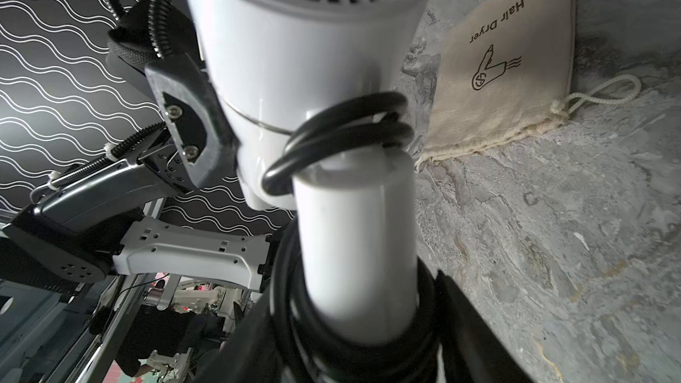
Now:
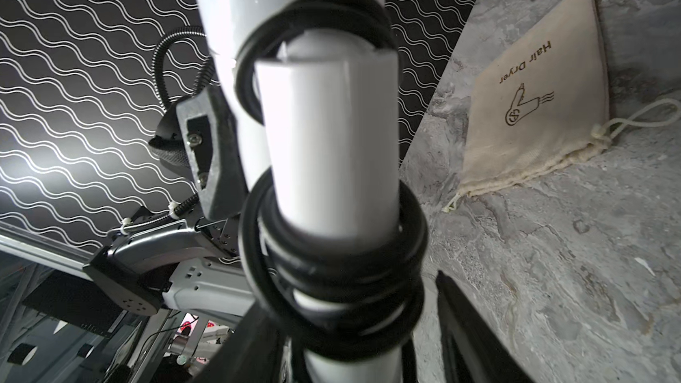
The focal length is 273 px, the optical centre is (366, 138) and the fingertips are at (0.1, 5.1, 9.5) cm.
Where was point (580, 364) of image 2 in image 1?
[515, 324]
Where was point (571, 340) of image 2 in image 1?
[509, 302]
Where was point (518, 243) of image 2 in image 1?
[472, 210]
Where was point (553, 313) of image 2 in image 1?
[496, 277]
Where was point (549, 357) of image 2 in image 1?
[489, 316]
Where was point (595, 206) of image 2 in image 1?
[545, 180]
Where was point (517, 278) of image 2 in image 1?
[468, 243]
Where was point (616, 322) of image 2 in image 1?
[550, 289]
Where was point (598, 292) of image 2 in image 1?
[537, 261]
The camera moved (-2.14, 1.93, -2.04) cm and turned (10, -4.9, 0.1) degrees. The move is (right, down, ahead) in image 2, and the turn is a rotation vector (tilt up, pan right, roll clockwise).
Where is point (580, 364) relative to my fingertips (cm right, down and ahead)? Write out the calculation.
In image 1: (515, 324)
Lens distortion: small
With the camera's turn undone = (515, 324) rotated by (-10, 4.9, -0.1) degrees = (575, 419)
Disparity in y = 419 − 364 = 55 px
Pixels from centre = 419 − 138 = 281 px
Depth = (focal length × move down − pixels from centre × move ahead) / disparity = (273 × 1.93 − 281 × (-2.04)) / 55 = (526.89 − (-573.24)) / 55 = 1100.13 / 55 = 20.0 cm
Right of the camera ≈ 15.8 cm
Down from the camera ≈ 15.6 cm
Offset = (right, down, depth) − fingertips = (15.8, 15.6, 20.0) − (0.1, 5.1, 9.5) = (15.7, 10.5, 10.5) cm
Would closing now pinch that exact spot? no
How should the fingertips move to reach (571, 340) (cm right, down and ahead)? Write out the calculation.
In image 1: (509, 302)
Lens distortion: small
With the camera's turn undone = (509, 302) rotated by (-10, 4.9, -0.1) degrees = (564, 387)
Disparity in y = 387 − 340 = 47 px
Pixels from centre = 387 − 138 = 249 px
Depth = (focal length × move down − pixels from centre × move ahead) / disparity = (273 × 1.93 − 249 × (-2.04)) / 47 = (526.89 − (-507.96)) / 47 = 1034.85 / 47 = 22.0 cm
Right of the camera ≈ 16.6 cm
Down from the camera ≈ 15.2 cm
Offset = (right, down, depth) − fingertips = (16.6, 15.2, 22.0) − (0.1, 5.1, 9.5) = (16.5, 10.1, 12.5) cm
Would closing now pinch that exact spot? no
